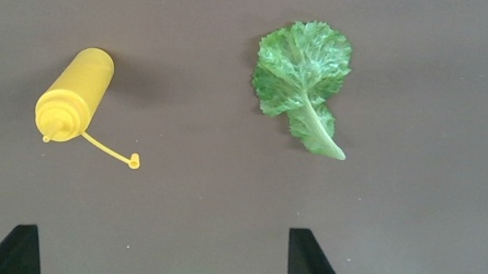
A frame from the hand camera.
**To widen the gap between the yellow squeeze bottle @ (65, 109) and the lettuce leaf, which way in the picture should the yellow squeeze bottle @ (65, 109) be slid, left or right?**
left

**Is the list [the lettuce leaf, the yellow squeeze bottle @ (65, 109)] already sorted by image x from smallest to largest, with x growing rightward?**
no

